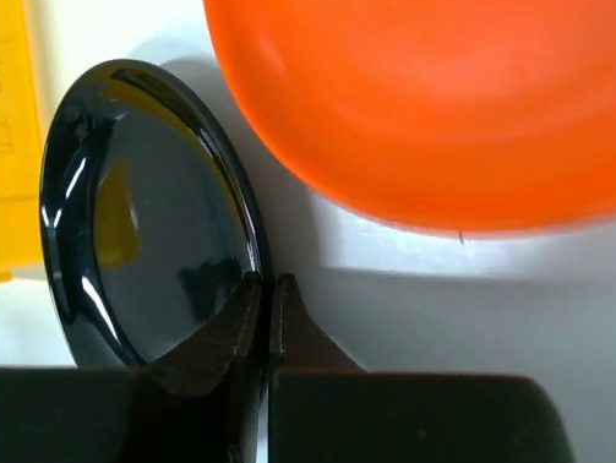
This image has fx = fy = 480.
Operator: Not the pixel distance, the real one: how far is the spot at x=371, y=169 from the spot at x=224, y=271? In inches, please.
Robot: 2.8
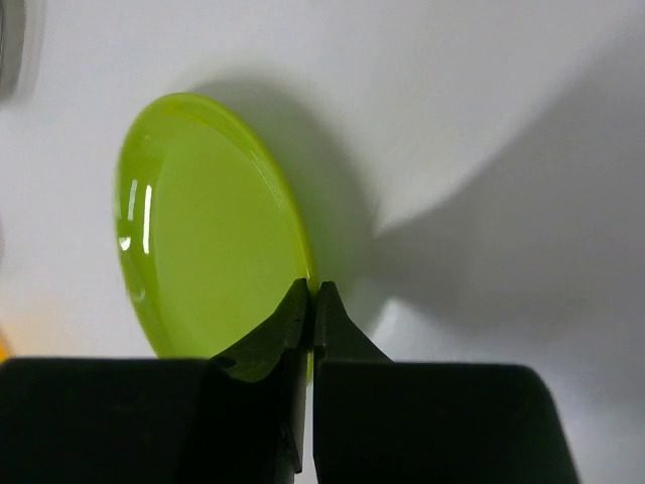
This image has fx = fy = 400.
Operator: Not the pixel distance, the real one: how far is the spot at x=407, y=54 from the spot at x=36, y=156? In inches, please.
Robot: 11.6
